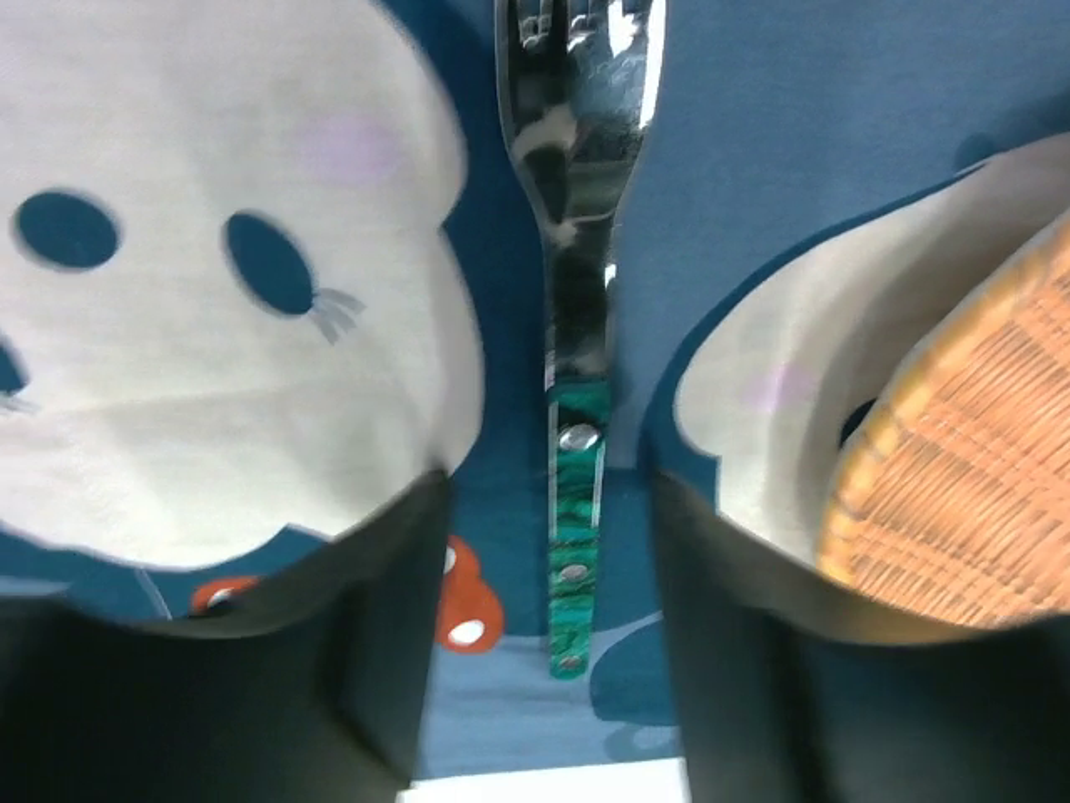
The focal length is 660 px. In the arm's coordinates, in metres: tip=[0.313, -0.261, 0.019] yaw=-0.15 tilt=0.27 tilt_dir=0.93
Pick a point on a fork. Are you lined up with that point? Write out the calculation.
Fork: at (577, 59)
Spot straight below the gripper: (547, 486)
Error right in the picture ≈ 0.004 m
Error up in the picture ≈ 0.089 m
Picture right, in the arm's axes = (cos(yaw), sin(yaw)) = (cos(-0.15), sin(-0.15)) = (0.989, -0.149)
Picture up, in the arm's axes = (-sin(yaw), cos(yaw)) = (0.149, 0.989)
Move = error right · picture right + error up · picture up = 0.004 · (0.989, -0.149) + 0.089 · (0.149, 0.989) = (0.017, 0.087) m
New position = tip + move = (0.313, -0.261) + (0.017, 0.087) = (0.330, -0.174) m
Length of the move = √(0.017² + 0.087²) = 0.089 m
Lined up (within 0.02 m)? 0.089 ≥ 0.02, so no
